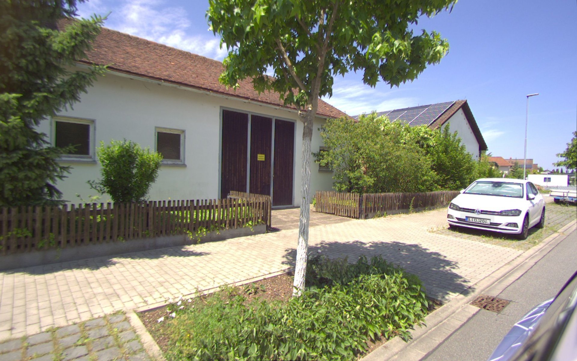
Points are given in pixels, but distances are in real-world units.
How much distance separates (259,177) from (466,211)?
242 inches

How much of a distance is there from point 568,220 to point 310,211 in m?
9.17

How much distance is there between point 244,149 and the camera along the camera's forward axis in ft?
32.2

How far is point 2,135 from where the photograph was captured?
361 cm

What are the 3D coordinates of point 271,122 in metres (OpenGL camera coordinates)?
(-0.45, 1.83, -10.47)

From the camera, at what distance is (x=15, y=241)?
400 centimetres

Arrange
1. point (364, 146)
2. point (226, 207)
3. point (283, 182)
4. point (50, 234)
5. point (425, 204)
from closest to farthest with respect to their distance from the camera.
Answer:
point (50, 234) → point (226, 207) → point (364, 146) → point (283, 182) → point (425, 204)

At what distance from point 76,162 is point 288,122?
6.62m

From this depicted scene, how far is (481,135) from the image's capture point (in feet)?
80.1

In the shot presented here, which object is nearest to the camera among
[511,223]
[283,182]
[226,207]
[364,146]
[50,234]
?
[50,234]

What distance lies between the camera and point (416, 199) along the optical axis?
11604mm

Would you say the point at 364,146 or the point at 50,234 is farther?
the point at 364,146

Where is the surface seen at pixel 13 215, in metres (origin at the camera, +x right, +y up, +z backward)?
(-3.67, -0.50, -4.05)

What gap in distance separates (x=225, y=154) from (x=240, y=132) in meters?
0.87

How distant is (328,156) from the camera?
1129 cm

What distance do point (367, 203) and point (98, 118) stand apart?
7.79 metres

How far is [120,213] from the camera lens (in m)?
4.88

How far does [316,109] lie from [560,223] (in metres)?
11.2

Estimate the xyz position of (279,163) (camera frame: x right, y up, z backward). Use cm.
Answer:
(-20, 46, -1079)

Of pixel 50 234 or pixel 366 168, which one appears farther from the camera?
pixel 366 168

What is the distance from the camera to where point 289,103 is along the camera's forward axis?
3.58 meters

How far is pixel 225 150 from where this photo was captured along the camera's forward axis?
30.8ft

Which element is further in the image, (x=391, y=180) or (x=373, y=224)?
(x=391, y=180)
